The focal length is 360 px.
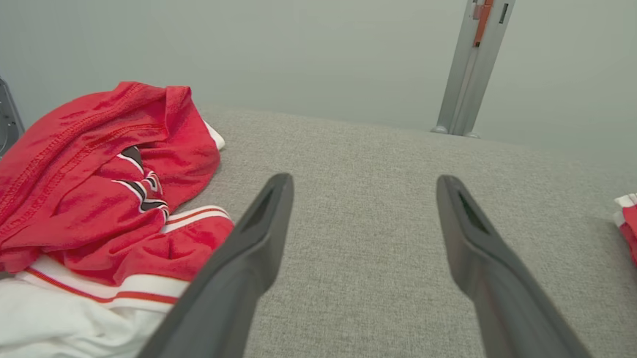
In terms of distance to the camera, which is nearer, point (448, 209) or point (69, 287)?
point (448, 209)

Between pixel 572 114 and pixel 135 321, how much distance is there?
80.2 cm

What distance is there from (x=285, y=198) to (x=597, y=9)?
0.75 meters

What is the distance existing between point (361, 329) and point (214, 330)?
16.5 centimetres

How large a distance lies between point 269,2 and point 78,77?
457mm

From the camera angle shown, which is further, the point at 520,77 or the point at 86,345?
the point at 520,77

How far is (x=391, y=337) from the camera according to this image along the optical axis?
20.6 centimetres

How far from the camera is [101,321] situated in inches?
7.52

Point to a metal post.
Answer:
(478,39)

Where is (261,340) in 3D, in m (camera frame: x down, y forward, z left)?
(0.089, 0.205, 0.032)

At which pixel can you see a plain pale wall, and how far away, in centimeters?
[250,4], 66.7 centimeters

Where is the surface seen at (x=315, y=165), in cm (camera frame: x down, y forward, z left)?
(-1.3, 34.7, 0.2)

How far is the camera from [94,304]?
19.7 cm

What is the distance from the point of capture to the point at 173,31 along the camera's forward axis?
715mm

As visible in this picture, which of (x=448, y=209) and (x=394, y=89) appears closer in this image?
(x=448, y=209)

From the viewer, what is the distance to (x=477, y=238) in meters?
0.08

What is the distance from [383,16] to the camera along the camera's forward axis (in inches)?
25.35

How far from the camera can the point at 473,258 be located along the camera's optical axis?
7.8 cm

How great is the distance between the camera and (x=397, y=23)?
2.119ft
